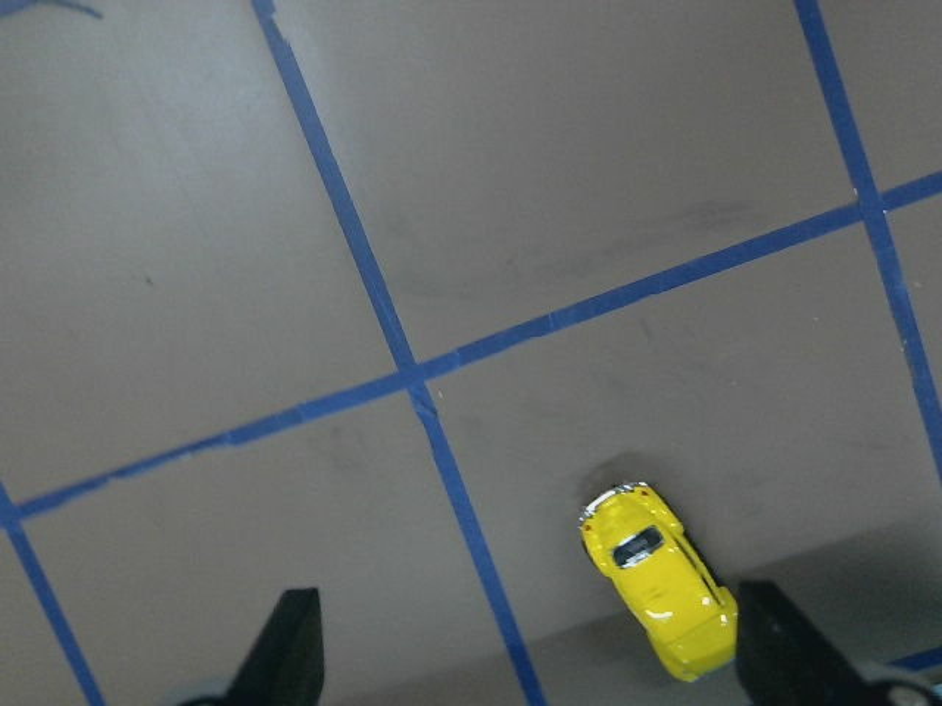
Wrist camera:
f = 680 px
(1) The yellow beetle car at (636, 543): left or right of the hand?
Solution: With the gripper as reference, the yellow beetle car at (636, 543) sits to the right.
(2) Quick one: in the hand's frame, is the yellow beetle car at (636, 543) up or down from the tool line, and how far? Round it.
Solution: In the end effector's frame, the vertical correction needed to align with the yellow beetle car at (636, 543) is 5 cm down.
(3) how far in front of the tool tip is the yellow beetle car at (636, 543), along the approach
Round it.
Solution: Along the tool axis, the yellow beetle car at (636, 543) sits beyond the tool tip by 17 cm.
